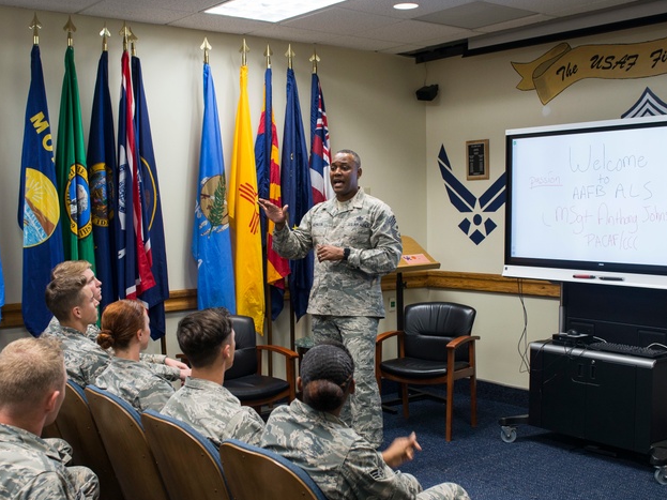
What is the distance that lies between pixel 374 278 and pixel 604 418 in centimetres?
152

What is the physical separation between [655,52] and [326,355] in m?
3.82

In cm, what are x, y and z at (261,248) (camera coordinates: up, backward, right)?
(1, -543, -49)

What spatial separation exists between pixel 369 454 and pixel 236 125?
365 centimetres

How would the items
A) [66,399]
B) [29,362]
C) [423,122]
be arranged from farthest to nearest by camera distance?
[423,122] > [66,399] > [29,362]

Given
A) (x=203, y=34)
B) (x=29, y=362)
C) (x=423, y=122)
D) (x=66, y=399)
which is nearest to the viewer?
(x=29, y=362)

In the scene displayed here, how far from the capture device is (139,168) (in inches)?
193

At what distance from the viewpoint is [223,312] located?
2822 mm

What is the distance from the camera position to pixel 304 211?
571cm

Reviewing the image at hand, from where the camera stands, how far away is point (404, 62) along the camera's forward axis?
650 centimetres

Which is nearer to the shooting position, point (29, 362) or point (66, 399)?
point (29, 362)

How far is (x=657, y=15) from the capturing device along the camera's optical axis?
195 inches

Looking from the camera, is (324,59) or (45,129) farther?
(324,59)

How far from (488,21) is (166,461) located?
12.7 ft

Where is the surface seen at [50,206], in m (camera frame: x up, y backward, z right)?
(0.25, -4.56, -1.62)

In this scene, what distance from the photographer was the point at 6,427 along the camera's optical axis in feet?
5.96

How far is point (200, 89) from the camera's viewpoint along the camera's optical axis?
5.35 metres

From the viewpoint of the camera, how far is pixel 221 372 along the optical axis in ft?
8.94

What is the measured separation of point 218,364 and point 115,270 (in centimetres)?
229

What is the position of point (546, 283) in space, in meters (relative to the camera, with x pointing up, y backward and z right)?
(-0.24, -5.65, 1.52)

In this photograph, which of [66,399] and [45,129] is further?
[45,129]

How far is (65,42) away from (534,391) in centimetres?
354

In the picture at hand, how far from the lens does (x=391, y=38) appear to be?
5.70 metres
